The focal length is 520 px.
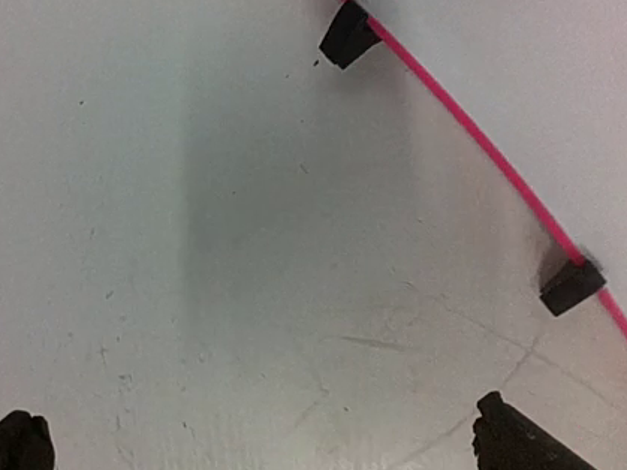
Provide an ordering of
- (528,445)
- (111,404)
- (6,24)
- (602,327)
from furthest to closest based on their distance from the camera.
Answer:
(6,24), (111,404), (602,327), (528,445)

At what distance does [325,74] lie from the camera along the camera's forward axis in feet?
0.879

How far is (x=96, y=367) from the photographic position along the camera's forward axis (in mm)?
262

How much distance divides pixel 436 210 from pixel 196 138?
0.132 m

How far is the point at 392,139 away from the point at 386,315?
0.088 metres

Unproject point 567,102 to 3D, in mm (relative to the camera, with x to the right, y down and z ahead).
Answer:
(102, -50, 185)

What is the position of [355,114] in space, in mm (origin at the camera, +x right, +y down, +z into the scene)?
(22, -62, 264)

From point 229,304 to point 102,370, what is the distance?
0.083 m

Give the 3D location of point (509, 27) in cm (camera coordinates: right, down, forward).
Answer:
(8.1, -8.2, 18.8)

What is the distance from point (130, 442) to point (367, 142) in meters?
0.204

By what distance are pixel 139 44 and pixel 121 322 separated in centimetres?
16.5

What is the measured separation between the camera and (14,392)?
26.4 cm

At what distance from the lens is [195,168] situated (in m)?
0.269

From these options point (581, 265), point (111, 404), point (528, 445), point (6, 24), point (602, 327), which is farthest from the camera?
point (6, 24)

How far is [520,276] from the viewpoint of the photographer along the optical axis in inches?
9.65

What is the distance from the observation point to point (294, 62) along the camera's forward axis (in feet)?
0.889

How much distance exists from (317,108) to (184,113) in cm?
7.4

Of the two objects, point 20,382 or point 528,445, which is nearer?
point 528,445

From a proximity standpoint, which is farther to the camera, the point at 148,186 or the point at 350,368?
the point at 148,186

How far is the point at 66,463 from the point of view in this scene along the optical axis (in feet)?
0.841

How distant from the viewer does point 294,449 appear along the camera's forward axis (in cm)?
24.6

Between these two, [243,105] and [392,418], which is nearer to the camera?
[392,418]

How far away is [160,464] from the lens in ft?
0.825
